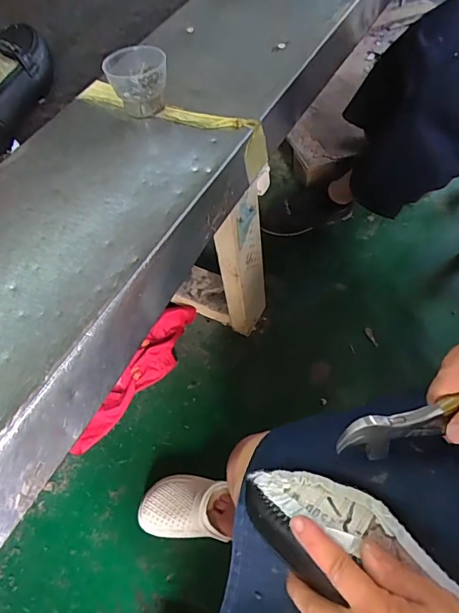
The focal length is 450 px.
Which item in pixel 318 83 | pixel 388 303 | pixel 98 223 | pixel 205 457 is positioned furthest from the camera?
pixel 388 303

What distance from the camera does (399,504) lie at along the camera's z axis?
0.375m

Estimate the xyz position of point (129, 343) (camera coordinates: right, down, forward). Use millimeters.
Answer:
(-80, 30, 366)

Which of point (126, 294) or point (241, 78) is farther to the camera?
point (241, 78)

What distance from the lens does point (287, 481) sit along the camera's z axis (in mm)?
387

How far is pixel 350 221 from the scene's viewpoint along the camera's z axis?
1.282 metres

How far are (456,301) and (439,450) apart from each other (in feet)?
2.670

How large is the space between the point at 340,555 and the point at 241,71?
497 mm

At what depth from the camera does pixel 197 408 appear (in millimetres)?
1037

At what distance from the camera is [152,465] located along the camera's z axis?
98.0 centimetres

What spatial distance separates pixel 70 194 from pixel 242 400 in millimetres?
708

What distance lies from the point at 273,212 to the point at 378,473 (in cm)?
98.1

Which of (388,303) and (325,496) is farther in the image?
(388,303)

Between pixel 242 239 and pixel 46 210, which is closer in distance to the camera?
pixel 46 210

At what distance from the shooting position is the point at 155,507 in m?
0.874

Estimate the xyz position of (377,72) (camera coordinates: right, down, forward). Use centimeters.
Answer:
(29.8, -47.0, 91.3)

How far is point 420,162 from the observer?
2.895ft

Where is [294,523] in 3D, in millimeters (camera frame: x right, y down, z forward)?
(49, 162, 340)

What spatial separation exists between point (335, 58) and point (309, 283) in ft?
1.822

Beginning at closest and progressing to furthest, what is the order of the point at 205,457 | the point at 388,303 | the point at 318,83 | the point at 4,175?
the point at 4,175
the point at 318,83
the point at 205,457
the point at 388,303

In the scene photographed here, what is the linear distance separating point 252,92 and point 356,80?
1.078 m

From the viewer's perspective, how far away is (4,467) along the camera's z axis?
302 mm

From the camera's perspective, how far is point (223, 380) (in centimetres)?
107.1
